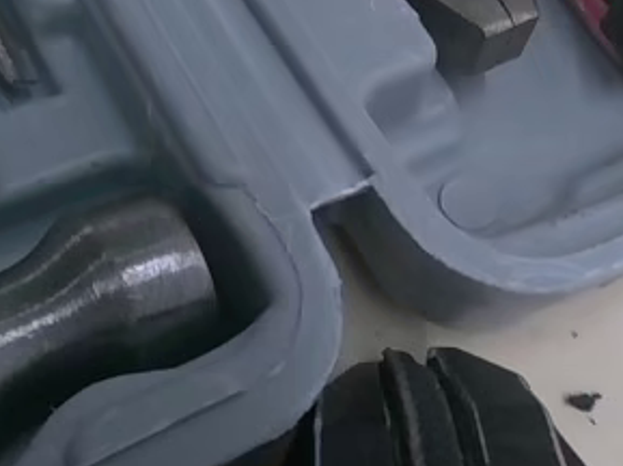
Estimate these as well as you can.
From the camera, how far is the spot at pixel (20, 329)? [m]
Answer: approximately 0.079 m
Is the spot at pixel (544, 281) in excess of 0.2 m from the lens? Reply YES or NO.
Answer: NO
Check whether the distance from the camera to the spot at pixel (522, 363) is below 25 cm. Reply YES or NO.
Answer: YES
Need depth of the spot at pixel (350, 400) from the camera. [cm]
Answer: approximately 8.0 cm
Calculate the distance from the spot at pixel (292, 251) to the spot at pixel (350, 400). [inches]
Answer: approximately 0.6 in
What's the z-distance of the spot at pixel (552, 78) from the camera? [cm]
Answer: approximately 12.0 cm
